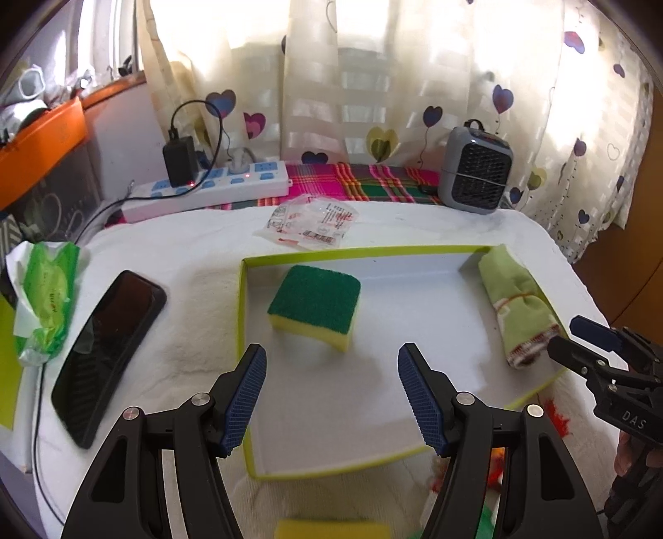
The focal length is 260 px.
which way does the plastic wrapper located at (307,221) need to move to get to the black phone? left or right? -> Left.
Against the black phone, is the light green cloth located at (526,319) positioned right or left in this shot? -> Right.
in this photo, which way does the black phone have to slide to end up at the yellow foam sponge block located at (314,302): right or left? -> Right.
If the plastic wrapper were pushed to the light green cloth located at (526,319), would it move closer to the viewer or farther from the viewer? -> Closer.
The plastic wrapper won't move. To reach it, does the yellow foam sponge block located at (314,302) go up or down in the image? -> Up.
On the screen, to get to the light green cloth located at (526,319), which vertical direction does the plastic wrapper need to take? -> Down.
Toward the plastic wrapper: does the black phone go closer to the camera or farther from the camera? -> Farther.
